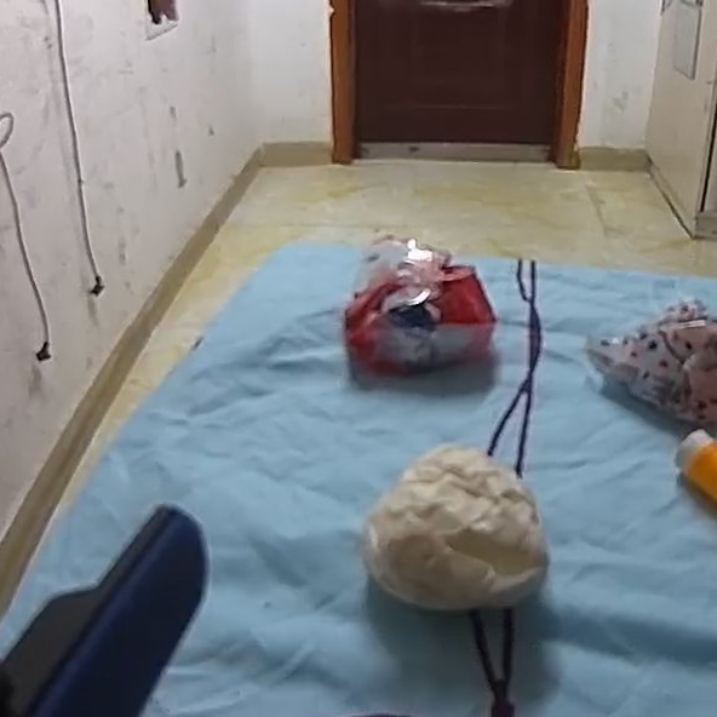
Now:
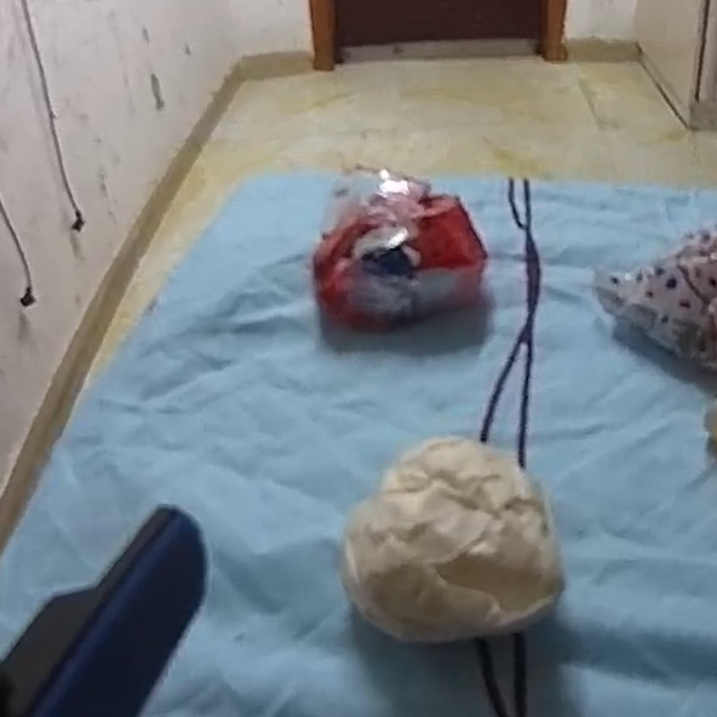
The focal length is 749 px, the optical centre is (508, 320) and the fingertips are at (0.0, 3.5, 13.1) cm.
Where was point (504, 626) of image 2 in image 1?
[497, 594]
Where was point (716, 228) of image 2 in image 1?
[694, 302]
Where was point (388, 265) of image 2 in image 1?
[411, 319]
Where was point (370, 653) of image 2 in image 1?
[380, 621]
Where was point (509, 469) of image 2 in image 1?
[507, 472]
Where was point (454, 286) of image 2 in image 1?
[467, 342]
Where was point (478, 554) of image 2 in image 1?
[480, 530]
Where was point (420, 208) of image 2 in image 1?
[442, 274]
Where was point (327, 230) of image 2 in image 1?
[359, 289]
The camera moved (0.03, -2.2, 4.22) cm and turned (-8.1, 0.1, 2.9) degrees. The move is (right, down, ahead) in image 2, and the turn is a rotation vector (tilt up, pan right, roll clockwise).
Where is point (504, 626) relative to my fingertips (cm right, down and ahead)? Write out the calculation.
Match in image 1: (497, 594)
Lens distortion: noticeable, but triangulation still works here
Corrected for the turn = (497, 594) rotated by (8.1, -0.1, -2.9) degrees = (507, 479)
Parallax in y = 479 - 626 = -147 px
Pixels from centre = 479 - 320 = 159 px
Depth = (focal length × move down - pixels from centre × move ahead) / parallax = (749 × (-2.2) - 159 × 4.22) / (-147) = (-1647.8 - 670.98) / (-147) = -2318.78 / (-147) = 15.8 cm
Right of the camera ≈ -0.1 cm
Down from the camera ≈ 6.9 cm
Offset = (right, down, depth) - fingertips = (-0.1, 6.9, 15.8) - (0.0, 3.5, 13.1) = (-0.1, 3.4, 2.7) cm
Between the fingers? no
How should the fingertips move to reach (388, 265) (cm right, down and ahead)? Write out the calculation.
Match in image 1: (411, 319)
Lens distortion: small
Corrected for the turn = (411, 319) rotated by (8.1, -0.1, -2.9) degrees = (406, 217)
Parallax in y = 217 - 265 = -48 px
Pixels from centre = 217 - 320 = -103 px
Depth = (focal length × move down - pixels from centre × move ahead) / parallax = (749 × (-2.2) - (-103) × 4.22) / (-48) = (-1647.8 - (-434.66)) / (-48) = -1213.14 / (-48) = 25.3 cm
Right of the camera = (x - centre x) × depth / focal length = (388 - 508) × 25.3 / 749 = -4.1 cm
Down from the camera = (y - centre y) × depth / focal length = (265 - 320) × 25.3 / 749 = -1.9 cm
Offset = (right, down, depth) - fingertips = (-4.1, -1.9, 25.3) - (0.0, 3.5, 13.1) = (-4.1, -5.4, 12.2) cm
Between the fingers? no
